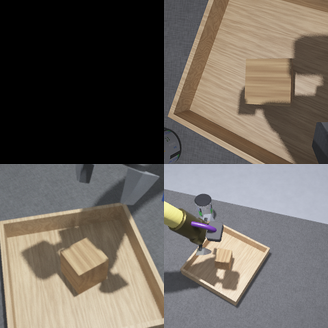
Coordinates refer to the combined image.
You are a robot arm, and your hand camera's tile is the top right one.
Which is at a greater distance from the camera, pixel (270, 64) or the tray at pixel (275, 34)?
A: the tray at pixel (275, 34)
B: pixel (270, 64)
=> A
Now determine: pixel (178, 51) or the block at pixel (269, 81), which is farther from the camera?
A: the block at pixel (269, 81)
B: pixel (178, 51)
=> B
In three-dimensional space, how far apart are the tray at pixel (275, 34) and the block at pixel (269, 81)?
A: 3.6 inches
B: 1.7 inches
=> A
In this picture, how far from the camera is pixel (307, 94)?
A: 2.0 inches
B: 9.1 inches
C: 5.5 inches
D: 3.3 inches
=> B
